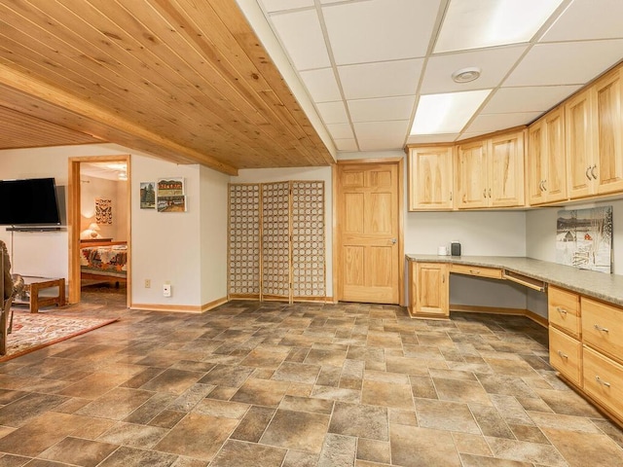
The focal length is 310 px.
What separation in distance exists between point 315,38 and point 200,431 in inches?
97.2

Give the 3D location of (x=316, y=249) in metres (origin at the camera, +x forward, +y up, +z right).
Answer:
(4.98, -0.26, 0.09)

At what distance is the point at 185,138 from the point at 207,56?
1.85 metres

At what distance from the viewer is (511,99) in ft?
9.18

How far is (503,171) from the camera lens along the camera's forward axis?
3.68m

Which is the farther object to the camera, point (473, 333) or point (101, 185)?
point (101, 185)

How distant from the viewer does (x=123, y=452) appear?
5.29ft

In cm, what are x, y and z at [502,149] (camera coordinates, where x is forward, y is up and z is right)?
(368, 101, 230)

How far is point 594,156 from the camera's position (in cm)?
238

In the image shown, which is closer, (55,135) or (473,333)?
(473,333)

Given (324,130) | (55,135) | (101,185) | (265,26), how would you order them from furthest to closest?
(101,185), (55,135), (324,130), (265,26)

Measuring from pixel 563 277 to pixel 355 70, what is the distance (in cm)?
233

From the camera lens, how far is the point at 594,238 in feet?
9.42

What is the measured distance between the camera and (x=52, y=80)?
210 cm

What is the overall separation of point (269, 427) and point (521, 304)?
4.01 m

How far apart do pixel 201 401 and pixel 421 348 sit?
208 cm

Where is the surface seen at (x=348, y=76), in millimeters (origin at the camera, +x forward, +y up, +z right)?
(2391, 1227, 285)

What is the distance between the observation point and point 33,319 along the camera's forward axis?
3990mm

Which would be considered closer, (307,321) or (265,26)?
(265,26)

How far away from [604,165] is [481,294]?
2540 mm

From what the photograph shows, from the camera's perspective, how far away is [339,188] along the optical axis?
195 inches

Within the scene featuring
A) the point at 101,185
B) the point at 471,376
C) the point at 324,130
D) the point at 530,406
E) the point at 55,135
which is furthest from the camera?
the point at 101,185

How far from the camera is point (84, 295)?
18.3ft
